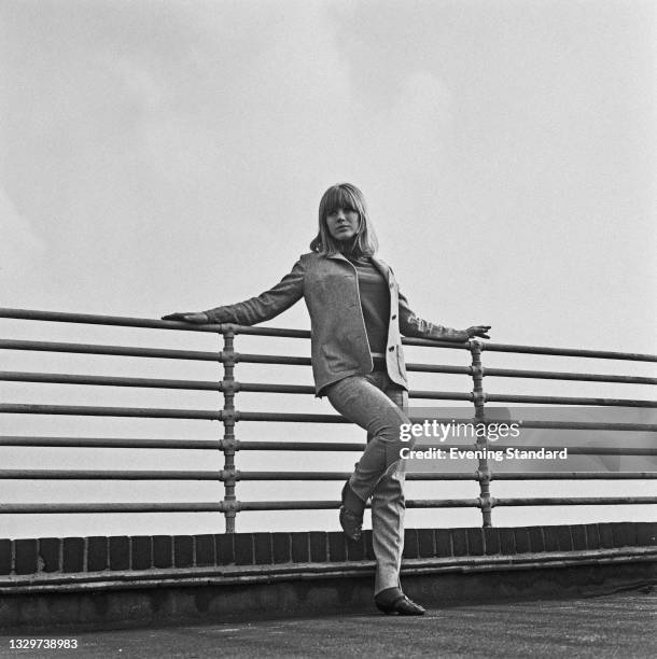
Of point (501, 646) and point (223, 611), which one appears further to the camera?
point (223, 611)

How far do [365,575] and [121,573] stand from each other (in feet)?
3.60

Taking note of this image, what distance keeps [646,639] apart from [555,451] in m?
2.48

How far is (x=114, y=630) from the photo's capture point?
417 cm

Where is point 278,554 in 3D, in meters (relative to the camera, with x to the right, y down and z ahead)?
(-0.21, 0.96, 4.61)

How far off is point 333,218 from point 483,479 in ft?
5.02

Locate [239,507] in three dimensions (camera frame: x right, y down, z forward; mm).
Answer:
(-381, 765, 4652)

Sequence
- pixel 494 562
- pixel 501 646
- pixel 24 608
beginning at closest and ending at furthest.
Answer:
pixel 501 646 < pixel 24 608 < pixel 494 562

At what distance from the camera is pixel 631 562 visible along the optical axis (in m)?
5.61

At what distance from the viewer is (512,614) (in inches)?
167

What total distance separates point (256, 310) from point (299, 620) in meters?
1.40

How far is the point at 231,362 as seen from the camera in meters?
4.85

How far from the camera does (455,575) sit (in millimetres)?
5047

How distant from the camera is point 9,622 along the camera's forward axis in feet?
13.5

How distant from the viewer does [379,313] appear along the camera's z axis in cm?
494

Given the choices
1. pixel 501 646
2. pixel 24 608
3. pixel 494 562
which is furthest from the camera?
pixel 494 562

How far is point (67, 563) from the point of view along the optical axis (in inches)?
166

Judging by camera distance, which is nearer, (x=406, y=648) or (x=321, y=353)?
(x=406, y=648)

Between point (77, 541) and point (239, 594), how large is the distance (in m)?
0.72

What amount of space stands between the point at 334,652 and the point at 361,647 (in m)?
0.12

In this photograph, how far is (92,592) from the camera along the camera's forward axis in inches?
167

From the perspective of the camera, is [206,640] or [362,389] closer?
[206,640]

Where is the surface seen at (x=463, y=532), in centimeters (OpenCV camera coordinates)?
(64, 96, 514)
